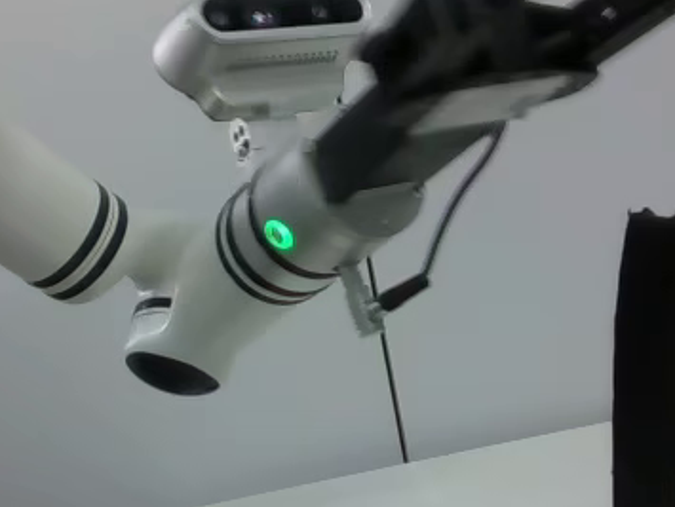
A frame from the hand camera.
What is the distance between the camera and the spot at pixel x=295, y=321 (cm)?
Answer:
85.4 cm
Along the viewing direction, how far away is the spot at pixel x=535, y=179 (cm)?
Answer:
86.4 cm
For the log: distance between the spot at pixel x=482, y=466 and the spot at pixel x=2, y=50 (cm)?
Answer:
44.8 cm
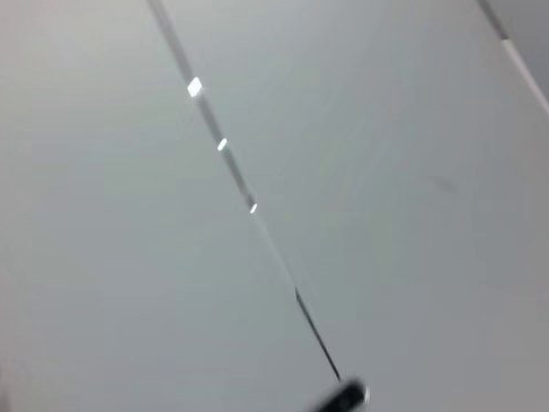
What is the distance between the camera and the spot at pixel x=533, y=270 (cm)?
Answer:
87.2 cm
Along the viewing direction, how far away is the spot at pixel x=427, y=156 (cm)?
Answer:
91.0 cm
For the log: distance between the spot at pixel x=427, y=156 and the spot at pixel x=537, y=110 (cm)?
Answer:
15.6 cm
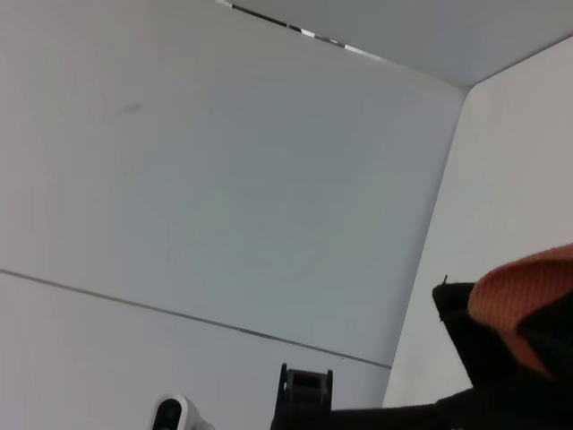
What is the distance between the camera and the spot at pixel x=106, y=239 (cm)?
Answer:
69.1 cm
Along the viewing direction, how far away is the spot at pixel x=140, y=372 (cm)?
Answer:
69.8 cm
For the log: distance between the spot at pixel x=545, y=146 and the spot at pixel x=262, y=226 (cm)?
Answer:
35.2 cm
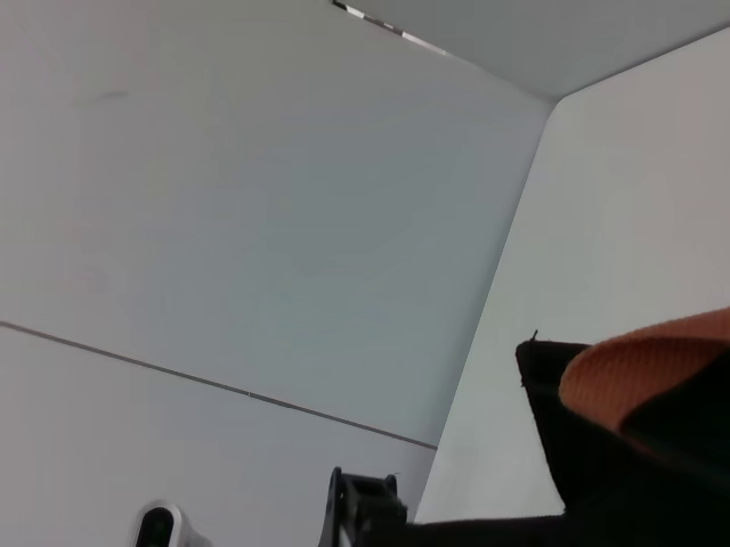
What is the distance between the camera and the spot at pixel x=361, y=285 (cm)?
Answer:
73.2 cm
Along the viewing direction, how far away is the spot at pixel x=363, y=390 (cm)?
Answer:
73.9 cm
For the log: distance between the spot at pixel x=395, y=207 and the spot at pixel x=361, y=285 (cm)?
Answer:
9.1 cm
